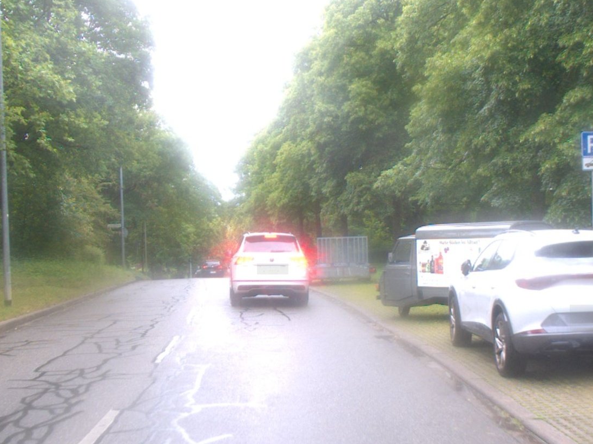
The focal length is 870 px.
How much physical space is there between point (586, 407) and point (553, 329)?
4.03 feet

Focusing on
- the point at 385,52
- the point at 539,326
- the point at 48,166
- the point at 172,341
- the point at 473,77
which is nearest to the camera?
the point at 539,326

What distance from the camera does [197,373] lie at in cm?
999

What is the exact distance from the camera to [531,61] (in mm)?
17586

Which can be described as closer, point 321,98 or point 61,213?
point 61,213

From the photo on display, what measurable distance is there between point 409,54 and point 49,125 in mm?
12756

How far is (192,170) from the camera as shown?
6693 centimetres

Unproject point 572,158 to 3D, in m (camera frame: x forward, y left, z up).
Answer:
(16.36, -5.21, 1.14)

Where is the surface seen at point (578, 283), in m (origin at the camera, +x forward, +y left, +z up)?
(8.75, -2.84, -0.59)

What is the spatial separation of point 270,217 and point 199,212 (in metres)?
19.6

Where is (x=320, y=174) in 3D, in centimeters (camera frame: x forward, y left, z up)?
(4796, -130, 250)

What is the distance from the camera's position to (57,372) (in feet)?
34.9

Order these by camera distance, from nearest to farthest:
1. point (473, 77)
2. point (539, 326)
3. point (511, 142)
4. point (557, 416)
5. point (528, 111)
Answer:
point (557, 416) → point (539, 326) → point (511, 142) → point (473, 77) → point (528, 111)

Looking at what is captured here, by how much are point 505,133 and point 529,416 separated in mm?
11688

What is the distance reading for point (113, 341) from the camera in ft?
44.9

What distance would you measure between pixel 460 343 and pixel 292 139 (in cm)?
4064

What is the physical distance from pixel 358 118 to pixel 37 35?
1630 centimetres

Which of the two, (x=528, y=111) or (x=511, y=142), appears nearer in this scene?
(x=511, y=142)

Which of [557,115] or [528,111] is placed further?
[528,111]

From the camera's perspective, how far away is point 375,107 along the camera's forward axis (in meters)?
41.1

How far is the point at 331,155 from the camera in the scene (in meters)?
42.1

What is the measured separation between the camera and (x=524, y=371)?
360 inches

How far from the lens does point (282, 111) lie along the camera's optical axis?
5176cm
